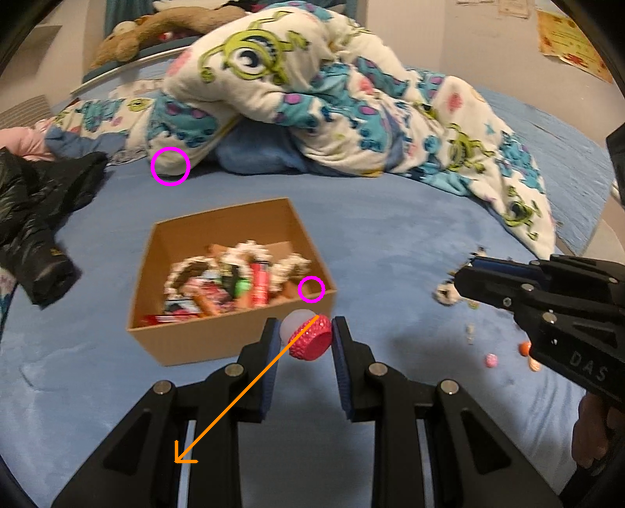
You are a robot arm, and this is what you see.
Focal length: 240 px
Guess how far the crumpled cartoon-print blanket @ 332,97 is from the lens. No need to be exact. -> 52 centimeters
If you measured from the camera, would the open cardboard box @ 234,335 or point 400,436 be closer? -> point 400,436
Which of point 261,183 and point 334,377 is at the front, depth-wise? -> point 334,377
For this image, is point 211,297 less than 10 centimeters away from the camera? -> no
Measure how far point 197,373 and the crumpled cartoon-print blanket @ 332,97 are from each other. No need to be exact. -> 65 centimeters
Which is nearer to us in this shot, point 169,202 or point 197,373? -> point 197,373
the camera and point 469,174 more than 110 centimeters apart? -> no
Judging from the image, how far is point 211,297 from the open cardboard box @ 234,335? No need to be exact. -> 5 centimeters
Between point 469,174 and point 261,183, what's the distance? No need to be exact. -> 61 centimeters
